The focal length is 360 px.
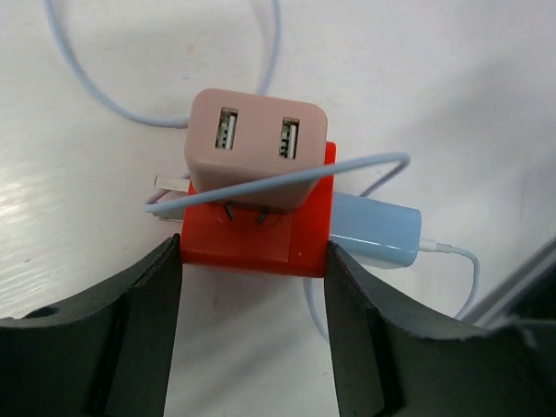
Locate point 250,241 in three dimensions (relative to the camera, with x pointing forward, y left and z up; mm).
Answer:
(141, 11, -13)

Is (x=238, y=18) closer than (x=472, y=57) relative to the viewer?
Yes

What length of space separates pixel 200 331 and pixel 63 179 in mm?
105

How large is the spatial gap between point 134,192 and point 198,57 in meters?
0.09

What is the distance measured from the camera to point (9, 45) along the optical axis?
6.49 inches

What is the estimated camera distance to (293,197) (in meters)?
0.12

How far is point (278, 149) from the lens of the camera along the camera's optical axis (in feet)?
0.34

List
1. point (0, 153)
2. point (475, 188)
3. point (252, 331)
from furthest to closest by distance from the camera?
point (475, 188), point (252, 331), point (0, 153)

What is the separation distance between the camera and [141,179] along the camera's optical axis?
0.616 feet

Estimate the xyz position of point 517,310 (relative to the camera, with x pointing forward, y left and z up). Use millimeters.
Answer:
(321, -213, -91)

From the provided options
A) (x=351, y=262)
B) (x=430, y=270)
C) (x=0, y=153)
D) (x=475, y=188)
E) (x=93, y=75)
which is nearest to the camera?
(x=351, y=262)

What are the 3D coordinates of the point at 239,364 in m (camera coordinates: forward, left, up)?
(0.206, 0.022, -0.090)

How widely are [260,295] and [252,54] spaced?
148 mm

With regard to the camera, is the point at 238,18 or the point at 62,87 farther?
the point at 238,18

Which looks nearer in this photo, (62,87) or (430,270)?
(62,87)

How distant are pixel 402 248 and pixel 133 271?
110mm

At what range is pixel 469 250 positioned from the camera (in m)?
0.30

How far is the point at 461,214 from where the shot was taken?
302 millimetres

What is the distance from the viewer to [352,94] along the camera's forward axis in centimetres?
25.7

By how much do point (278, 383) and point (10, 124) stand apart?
0.20 m

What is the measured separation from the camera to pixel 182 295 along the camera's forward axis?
7.63 inches

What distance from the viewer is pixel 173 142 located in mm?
197

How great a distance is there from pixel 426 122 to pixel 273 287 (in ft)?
0.60
